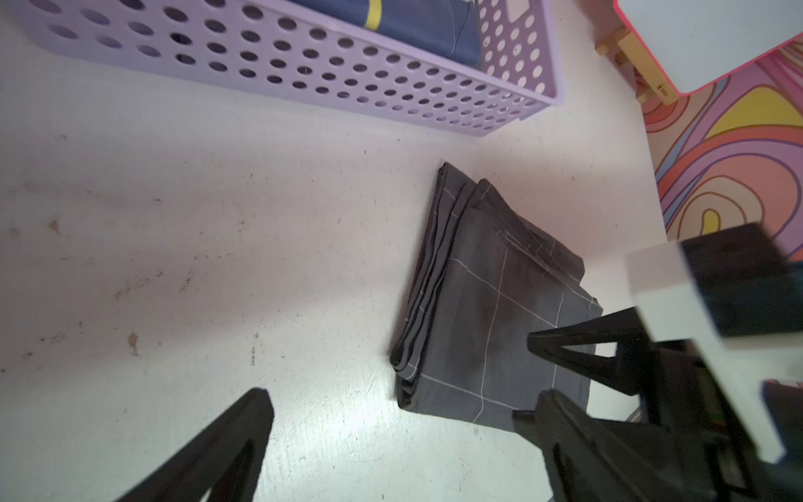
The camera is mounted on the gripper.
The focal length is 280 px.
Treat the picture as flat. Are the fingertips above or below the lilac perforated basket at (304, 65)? Below.
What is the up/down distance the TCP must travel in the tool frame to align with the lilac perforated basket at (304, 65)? 4.0 inches up.
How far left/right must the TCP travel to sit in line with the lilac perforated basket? 2.2 inches left.
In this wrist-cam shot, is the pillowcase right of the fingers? Yes.
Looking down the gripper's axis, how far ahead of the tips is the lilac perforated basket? ~4.9 inches.
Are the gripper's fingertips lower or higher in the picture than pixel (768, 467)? Higher.
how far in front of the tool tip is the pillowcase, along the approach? ~6.1 inches.
